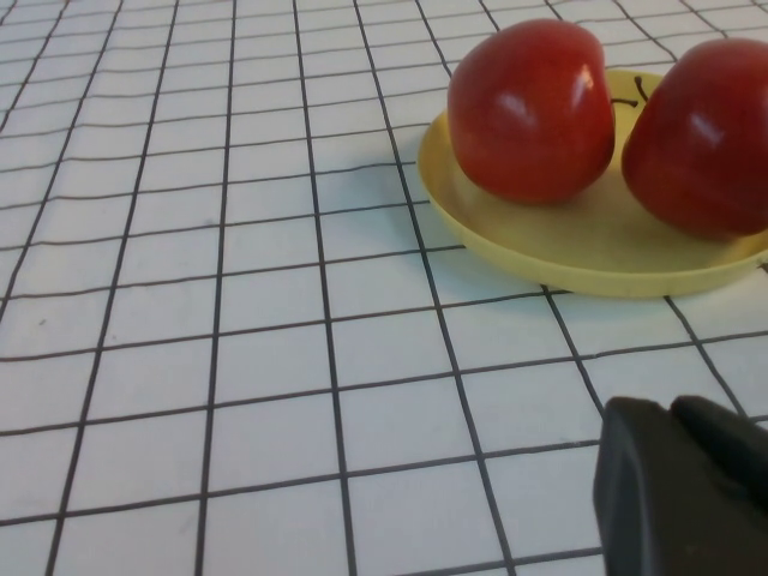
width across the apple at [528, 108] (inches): 2.8
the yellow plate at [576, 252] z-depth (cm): 33.1
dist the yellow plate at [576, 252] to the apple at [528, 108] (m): 0.069
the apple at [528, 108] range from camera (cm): 30.9
